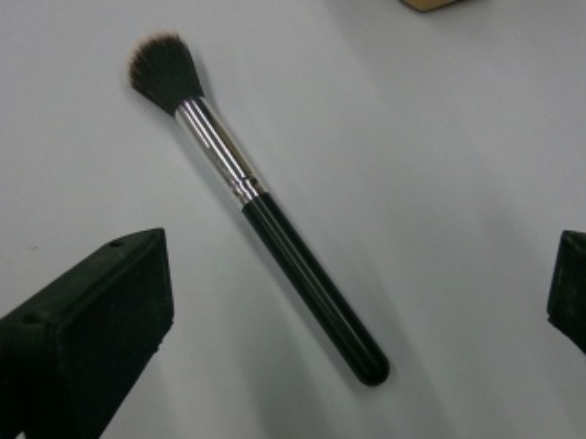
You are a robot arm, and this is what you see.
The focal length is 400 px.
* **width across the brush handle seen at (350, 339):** 10 mm
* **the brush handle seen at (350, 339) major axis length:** 73 mm
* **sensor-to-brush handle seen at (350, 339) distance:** 127 mm
